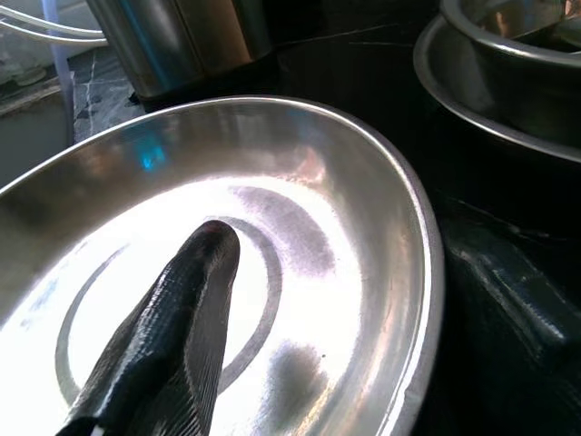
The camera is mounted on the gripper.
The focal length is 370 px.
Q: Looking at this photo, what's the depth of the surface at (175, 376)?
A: around 0.058 metres
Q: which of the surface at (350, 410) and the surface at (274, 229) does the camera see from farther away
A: the surface at (274, 229)
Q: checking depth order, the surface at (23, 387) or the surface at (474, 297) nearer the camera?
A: the surface at (474, 297)
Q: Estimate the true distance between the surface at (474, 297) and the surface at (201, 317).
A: around 0.054 metres
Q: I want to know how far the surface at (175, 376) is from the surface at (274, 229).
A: around 0.102 metres
